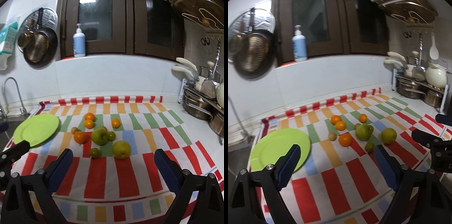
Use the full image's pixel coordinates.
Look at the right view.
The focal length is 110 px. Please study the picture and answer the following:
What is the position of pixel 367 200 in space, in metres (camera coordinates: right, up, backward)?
(0.058, -0.180, -0.155)

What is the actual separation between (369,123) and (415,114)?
0.810ft

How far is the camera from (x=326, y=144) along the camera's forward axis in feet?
1.03

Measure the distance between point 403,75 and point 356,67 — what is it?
348 millimetres

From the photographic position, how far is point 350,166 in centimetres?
23.9

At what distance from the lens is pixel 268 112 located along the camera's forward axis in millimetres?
437

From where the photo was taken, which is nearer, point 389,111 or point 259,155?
point 259,155

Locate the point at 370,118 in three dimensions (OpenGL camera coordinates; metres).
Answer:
(0.124, -0.027, -0.420)

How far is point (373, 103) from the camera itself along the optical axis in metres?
0.54

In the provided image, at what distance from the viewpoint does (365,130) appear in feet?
0.98

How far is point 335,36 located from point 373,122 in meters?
0.49

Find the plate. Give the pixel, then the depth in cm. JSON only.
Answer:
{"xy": [276, 150], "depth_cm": 28.5}

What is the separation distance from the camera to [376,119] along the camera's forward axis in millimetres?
412

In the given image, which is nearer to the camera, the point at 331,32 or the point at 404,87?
the point at 331,32

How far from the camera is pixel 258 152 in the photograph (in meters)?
0.26

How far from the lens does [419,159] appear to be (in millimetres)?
216

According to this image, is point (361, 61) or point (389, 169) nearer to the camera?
point (389, 169)

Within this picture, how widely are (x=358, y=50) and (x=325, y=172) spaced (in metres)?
0.65
